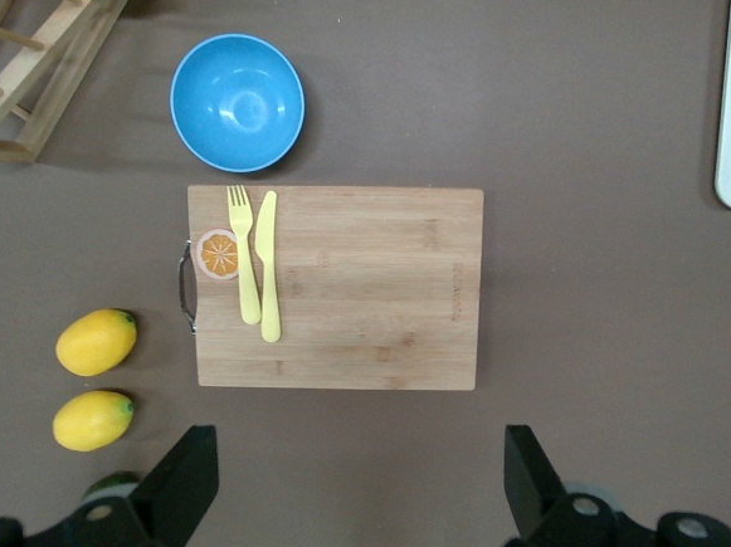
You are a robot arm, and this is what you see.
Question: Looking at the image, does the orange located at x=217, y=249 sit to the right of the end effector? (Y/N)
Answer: N

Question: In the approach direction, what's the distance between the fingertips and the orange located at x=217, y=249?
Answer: 390 mm

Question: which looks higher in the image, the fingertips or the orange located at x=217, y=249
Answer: the orange located at x=217, y=249

